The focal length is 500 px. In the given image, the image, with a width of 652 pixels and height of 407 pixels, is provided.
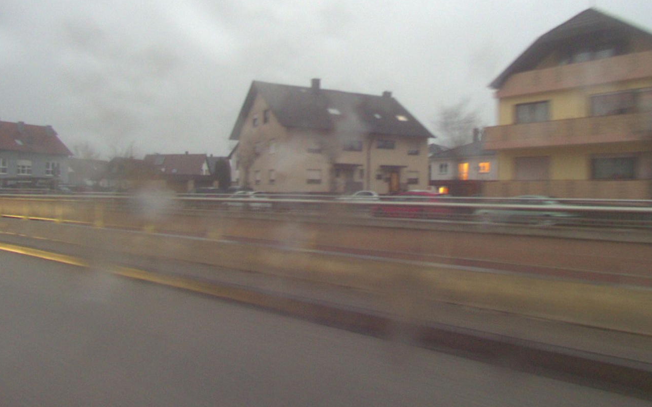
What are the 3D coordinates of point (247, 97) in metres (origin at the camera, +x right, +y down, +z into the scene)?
(-7.57, -9.94, 47.90)

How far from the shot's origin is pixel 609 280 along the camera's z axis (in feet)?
38.9

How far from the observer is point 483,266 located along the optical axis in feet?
45.6

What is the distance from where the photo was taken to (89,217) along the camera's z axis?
36.5 ft

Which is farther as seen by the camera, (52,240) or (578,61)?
(578,61)

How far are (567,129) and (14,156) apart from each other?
231 feet

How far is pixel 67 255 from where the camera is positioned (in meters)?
9.84

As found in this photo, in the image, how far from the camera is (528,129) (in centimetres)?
2459

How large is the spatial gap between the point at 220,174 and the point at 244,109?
792 centimetres

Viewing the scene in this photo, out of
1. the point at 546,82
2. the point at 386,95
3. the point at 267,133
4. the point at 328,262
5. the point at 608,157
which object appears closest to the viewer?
the point at 328,262

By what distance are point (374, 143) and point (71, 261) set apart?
39.0 meters

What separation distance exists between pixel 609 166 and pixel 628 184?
2511 mm

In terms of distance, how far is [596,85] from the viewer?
23574mm

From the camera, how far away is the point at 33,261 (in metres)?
10.1

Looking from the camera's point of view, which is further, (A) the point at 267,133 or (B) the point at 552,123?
(A) the point at 267,133

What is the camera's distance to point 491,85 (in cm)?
2682

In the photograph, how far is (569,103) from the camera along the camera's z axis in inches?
964

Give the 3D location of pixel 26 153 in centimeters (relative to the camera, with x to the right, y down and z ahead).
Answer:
(-4267, -691, 7111)

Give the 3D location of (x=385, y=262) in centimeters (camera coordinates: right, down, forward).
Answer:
(185, 178, 1585)

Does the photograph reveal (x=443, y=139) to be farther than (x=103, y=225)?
Yes

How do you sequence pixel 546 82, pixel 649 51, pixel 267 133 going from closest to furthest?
pixel 649 51, pixel 546 82, pixel 267 133

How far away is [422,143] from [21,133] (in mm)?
60761

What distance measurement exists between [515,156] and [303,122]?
813 inches
